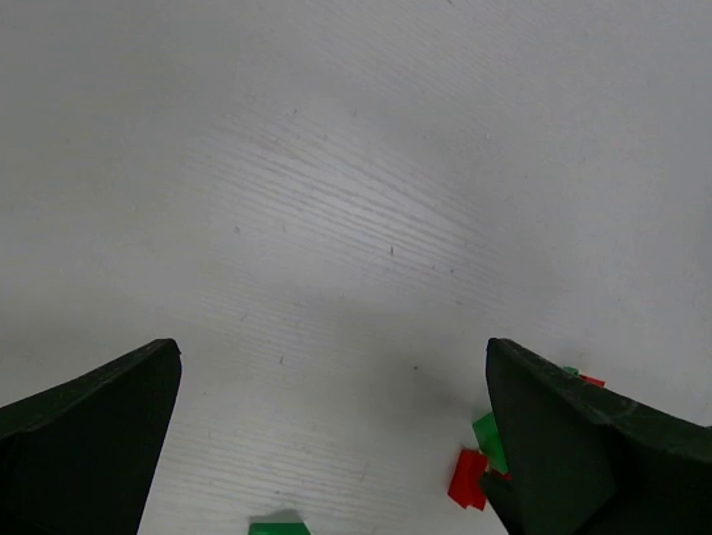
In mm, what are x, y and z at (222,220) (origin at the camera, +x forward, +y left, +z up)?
(261, 67, 23)

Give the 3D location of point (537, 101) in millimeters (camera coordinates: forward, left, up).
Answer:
(336, -116, 106)

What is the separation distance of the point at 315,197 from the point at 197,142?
66mm

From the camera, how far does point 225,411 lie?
0.268 metres

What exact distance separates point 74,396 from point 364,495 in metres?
0.244

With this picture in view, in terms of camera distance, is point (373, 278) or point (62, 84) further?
point (373, 278)

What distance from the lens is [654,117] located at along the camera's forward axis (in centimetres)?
38.0

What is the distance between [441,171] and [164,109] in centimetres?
15.6

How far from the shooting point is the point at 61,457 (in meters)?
0.089

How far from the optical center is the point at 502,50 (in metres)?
0.321

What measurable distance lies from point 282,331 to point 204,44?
14.8 centimetres

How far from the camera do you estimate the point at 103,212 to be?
0.239 meters

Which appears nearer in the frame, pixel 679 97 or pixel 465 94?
pixel 465 94

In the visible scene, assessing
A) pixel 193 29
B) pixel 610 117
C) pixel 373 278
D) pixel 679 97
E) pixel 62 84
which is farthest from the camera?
pixel 679 97

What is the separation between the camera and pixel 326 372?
0.290 m

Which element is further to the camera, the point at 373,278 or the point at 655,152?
the point at 655,152

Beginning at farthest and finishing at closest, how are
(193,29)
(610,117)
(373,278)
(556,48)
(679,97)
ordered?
1. (679,97)
2. (610,117)
3. (556,48)
4. (373,278)
5. (193,29)

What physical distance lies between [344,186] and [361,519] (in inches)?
7.82

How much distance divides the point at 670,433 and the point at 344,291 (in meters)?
0.221

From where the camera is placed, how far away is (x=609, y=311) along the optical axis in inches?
14.82

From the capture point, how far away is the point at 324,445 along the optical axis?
0.961ft

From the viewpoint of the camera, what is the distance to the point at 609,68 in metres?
0.358

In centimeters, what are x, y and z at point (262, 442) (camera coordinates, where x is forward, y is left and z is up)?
(27.7, 5.1, -9.6)
